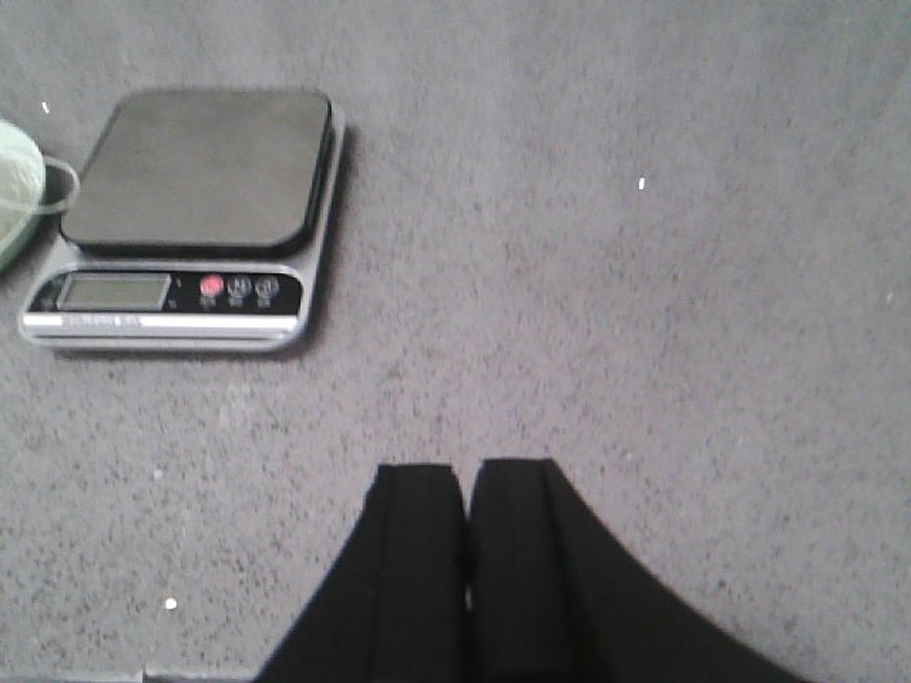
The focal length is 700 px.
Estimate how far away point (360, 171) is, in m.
0.460
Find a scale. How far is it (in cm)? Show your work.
Pixel: (188, 248)
Opposite edges: (64, 219), (326, 222)
Apparent size = √((326 − 64)² + (222 − 219)²) = 262 px
True size ≈ 14.0 cm
Distance from the camera = focal length × true size / apparent size = 700 × 14.0 / 262 = 37.4 cm
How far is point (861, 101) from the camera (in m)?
0.503
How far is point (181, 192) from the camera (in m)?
0.396
